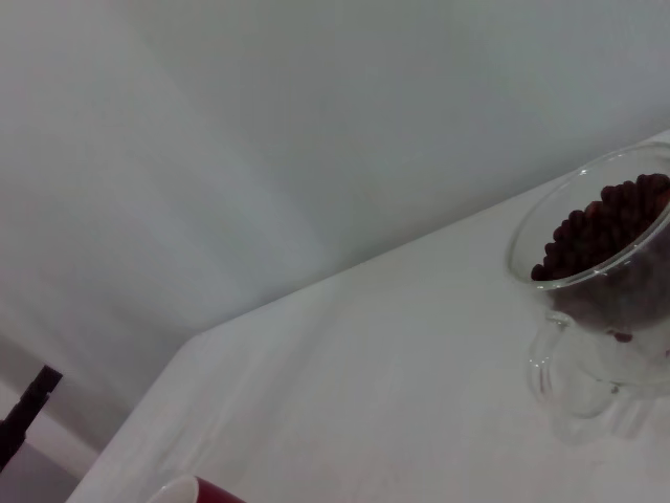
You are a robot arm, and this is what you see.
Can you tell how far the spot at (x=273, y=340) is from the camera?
The spot at (x=273, y=340) sits 66.3 cm from the camera.

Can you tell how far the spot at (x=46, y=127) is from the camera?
The spot at (x=46, y=127) sits 70.7 cm from the camera.

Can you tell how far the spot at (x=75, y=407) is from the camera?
The spot at (x=75, y=407) sits 130.1 cm from the camera.

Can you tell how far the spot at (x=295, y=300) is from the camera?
The spot at (x=295, y=300) sits 70.5 cm from the camera.

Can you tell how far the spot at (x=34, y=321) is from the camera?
The spot at (x=34, y=321) sits 108.1 cm from the camera.

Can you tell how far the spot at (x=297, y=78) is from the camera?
The spot at (x=297, y=78) sits 53.6 cm from the camera.

